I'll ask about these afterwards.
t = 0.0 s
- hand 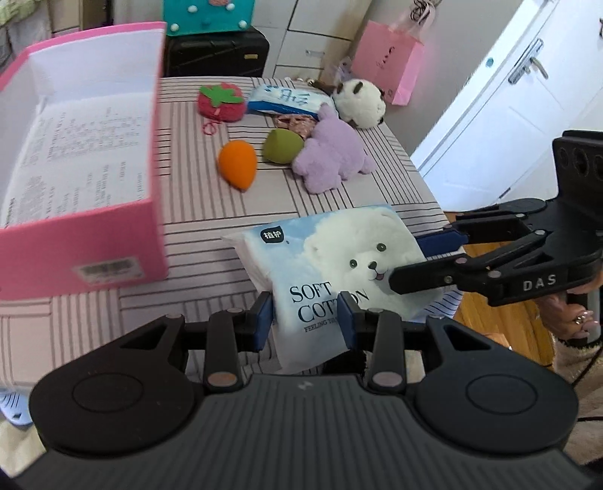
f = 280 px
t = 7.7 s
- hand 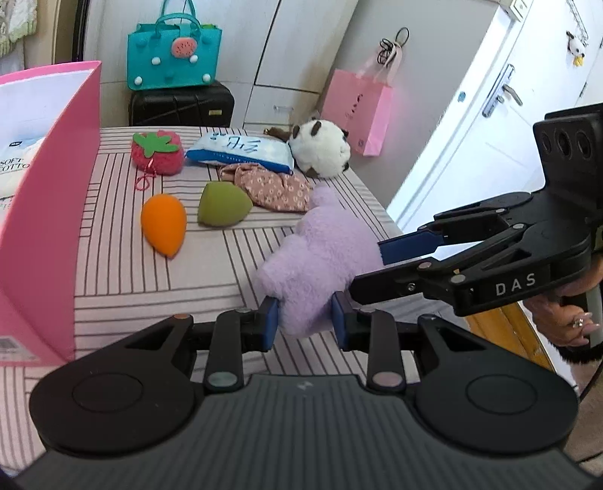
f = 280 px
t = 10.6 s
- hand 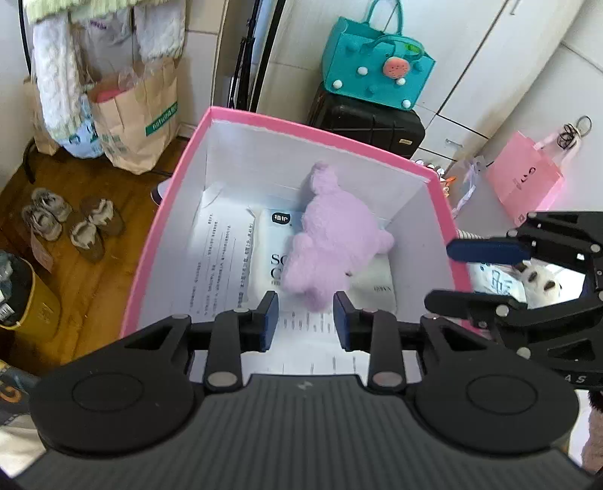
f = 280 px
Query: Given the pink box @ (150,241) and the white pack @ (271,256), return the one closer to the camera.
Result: the pink box
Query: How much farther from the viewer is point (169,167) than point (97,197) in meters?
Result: 0.187 m
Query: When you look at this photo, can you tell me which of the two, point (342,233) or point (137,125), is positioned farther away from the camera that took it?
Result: point (137,125)
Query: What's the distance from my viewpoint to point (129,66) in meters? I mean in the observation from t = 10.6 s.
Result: 0.662 m
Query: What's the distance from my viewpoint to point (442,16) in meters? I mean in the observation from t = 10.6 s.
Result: 0.598 m
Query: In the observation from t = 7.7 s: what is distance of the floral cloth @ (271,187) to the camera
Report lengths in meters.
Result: 0.275 m
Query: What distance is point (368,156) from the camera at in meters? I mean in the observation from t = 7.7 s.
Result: 0.972 m
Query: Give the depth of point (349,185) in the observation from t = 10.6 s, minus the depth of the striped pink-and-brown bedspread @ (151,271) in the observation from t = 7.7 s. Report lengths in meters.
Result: 0.051 m
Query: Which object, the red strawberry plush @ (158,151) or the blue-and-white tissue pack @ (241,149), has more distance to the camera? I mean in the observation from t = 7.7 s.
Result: the blue-and-white tissue pack
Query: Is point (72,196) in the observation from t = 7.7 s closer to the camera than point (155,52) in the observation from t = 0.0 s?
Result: yes
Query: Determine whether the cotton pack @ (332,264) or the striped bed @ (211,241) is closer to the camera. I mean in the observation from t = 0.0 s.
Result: the cotton pack
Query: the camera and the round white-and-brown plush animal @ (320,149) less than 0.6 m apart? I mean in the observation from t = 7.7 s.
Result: yes
